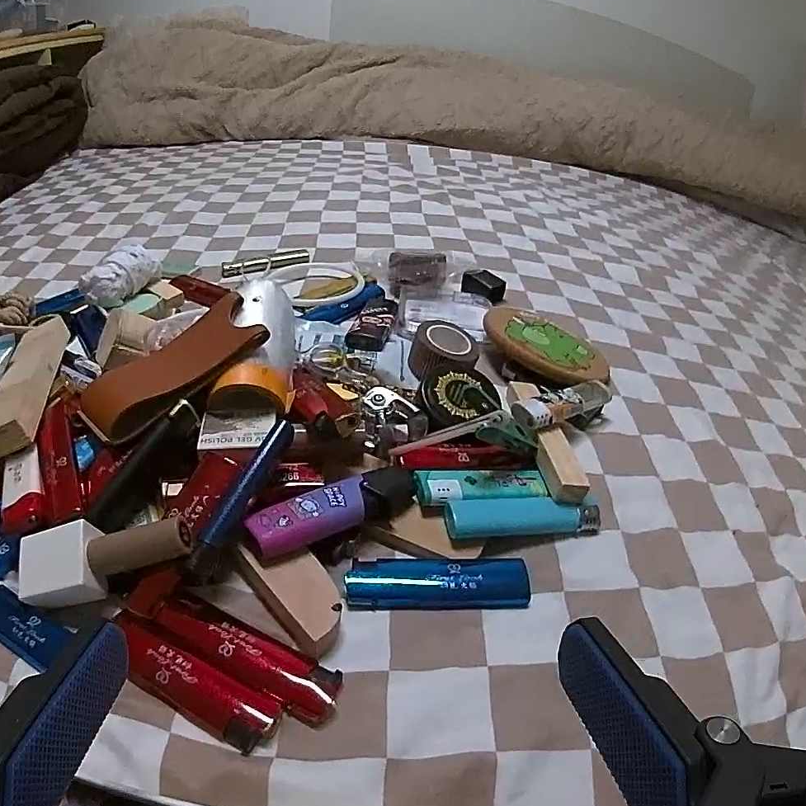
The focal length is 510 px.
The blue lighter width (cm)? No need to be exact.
About 2 cm.
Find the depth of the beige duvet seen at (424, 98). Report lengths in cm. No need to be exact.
About 80 cm.
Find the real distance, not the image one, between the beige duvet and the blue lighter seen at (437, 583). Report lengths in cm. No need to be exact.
About 99 cm.
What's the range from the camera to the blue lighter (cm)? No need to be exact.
About 21 cm.
